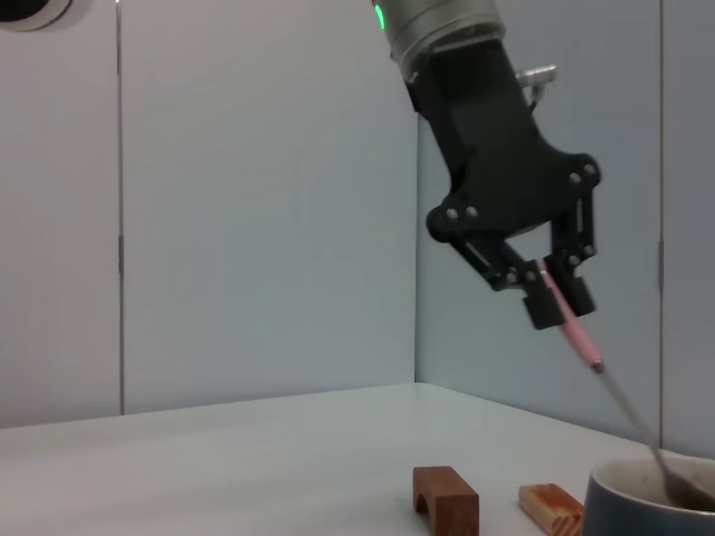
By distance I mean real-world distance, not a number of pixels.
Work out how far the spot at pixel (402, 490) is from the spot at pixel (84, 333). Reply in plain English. Just about 16.9 in.
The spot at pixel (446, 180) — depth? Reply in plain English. The depth is 36.9 in.
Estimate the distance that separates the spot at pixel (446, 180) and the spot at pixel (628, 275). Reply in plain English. Around 12.2 in, point to point.
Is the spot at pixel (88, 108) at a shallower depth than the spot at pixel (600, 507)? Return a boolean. False
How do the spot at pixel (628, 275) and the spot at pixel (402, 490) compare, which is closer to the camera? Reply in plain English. Looks like the spot at pixel (402, 490).
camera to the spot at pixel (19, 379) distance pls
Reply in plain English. The depth is 29.0 in.
